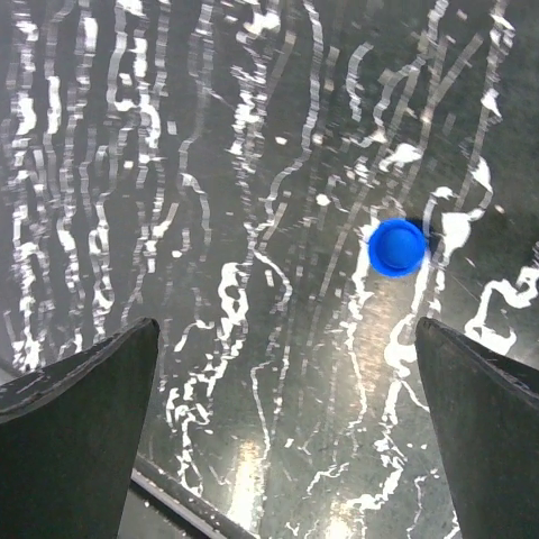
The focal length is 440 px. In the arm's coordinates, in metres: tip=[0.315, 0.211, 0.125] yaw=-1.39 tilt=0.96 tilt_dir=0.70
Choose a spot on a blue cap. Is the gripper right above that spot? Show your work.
Blue cap: at (398, 244)
Where the gripper would land: (410, 294)
Gap right in the image ≈ -0.005 m
Gap up in the image ≈ 0.028 m
Image right, in the arm's axes = (cos(yaw), sin(yaw)) = (cos(-1.39), sin(-1.39)) = (0.180, -0.984)
Image up, in the arm's axes = (-sin(yaw), cos(yaw)) = (0.984, 0.180)
Move = gap right × image right + gap up × image up = -0.005 × (0.180, -0.984) + 0.028 × (0.984, 0.180) = (0.027, 0.010) m
New position = tip + move = (0.315, 0.211) + (0.027, 0.010) = (0.342, 0.221) m
Distance to move = √(0.027² + 0.010²) = 0.029 m
Lined up (within 0.02 m)? 0.029 ≥ 0.02, so no
